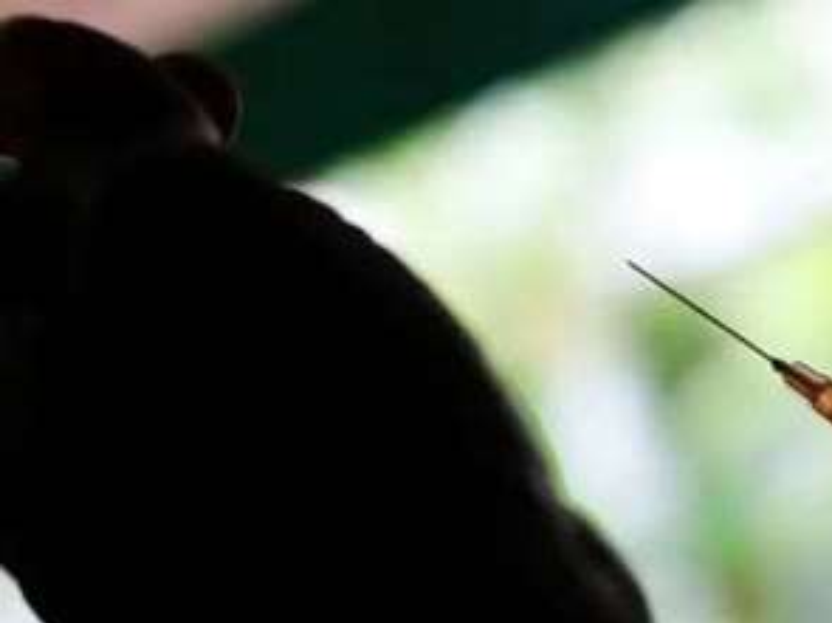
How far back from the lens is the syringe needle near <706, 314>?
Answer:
39.3 centimeters.
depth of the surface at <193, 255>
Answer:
35.5 centimeters.
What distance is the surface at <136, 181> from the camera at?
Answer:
35.6 centimeters.
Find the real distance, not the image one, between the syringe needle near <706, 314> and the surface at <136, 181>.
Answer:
7.0 centimeters.
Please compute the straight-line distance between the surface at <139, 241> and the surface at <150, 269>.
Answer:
0.3 centimeters.
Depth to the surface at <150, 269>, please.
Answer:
35.2 centimeters.
